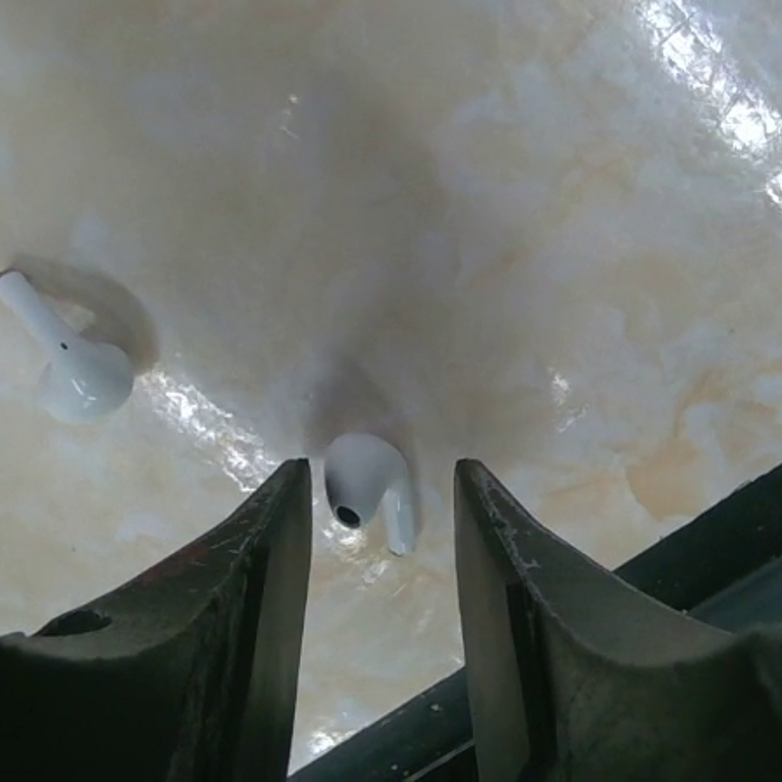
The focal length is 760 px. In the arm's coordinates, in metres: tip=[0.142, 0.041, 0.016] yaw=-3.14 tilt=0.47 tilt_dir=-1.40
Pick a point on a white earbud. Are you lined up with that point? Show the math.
White earbud: pixel (363, 472)
Going straight down, the gripper lands at: (384, 468)
Error right in the picture ≈ -0.004 m
Error up in the picture ≈ -0.001 m
Picture right, in the arm's axes = (cos(yaw), sin(yaw)) = (cos(-3.14), sin(-3.14)) = (-1.000, -0.002)
Picture up, in the arm's axes = (-sin(yaw), cos(yaw)) = (0.002, -1.000)
Move = error right × picture right + error up × picture up = -0.004 × (-1.000, -0.002) + (-0.001) × (0.002, -1.000) = (0.004, 0.001) m
Goal = tip + move = (0.142, 0.041) + (0.004, 0.001) = (0.146, 0.042) m
Distance to move = √(0.004² + 0.001²) = 0.004 m
Lined up (within 0.02 m)? 0.004 < 0.02, so yes
